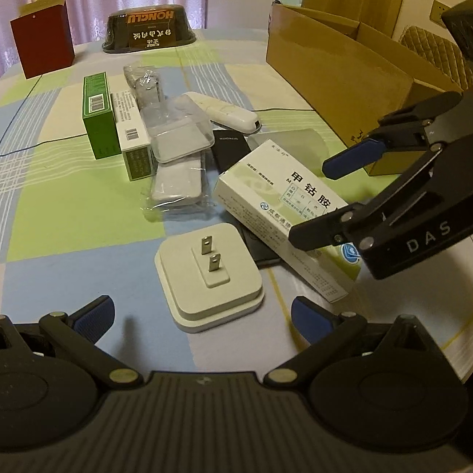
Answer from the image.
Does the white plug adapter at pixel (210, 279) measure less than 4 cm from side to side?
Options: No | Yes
No
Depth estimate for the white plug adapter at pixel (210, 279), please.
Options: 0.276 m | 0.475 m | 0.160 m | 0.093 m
0.160 m
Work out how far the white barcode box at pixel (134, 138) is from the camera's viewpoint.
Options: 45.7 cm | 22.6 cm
22.6 cm
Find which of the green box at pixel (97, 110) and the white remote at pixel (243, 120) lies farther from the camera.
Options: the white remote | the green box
the white remote
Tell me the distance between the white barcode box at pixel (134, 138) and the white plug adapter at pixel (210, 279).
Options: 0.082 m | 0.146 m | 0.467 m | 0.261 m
0.146 m
